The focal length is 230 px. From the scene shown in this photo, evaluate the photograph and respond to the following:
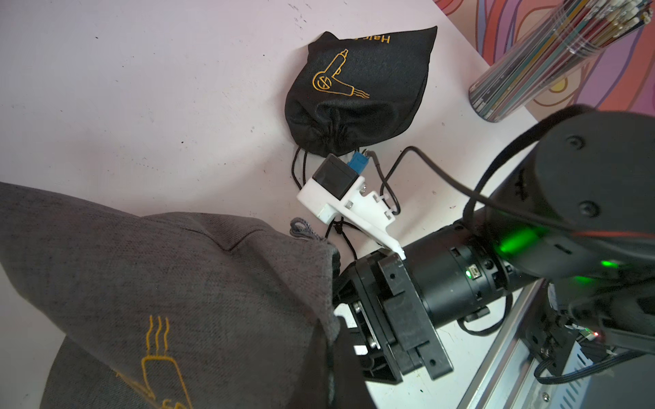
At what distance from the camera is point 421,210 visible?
33.0 cm

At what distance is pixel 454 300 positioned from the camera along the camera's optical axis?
0.15 metres

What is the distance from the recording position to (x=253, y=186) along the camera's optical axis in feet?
0.91

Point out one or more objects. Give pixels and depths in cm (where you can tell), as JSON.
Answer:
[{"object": "grey pouch", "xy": [177, 283]}, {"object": "black pouch", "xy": [358, 89], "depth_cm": 28.8}]

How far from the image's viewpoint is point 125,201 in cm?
23.9

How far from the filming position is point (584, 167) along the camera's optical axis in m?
0.10

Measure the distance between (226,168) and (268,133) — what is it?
70mm

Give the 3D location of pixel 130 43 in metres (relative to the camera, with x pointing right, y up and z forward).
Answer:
(-0.251, 0.187, 0.289)

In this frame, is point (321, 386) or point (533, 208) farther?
point (533, 208)

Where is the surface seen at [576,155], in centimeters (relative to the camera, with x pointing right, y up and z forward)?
(10.7, 1.9, 9.9)

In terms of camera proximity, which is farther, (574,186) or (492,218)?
(492,218)

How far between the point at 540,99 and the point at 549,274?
21.23 inches

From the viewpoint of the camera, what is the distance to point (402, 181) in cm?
33.6

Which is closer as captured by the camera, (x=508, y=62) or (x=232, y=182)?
(x=232, y=182)

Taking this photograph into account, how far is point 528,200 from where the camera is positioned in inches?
4.37

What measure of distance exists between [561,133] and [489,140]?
364mm

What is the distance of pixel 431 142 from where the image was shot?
0.37m

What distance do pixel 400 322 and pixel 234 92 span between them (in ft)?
1.03
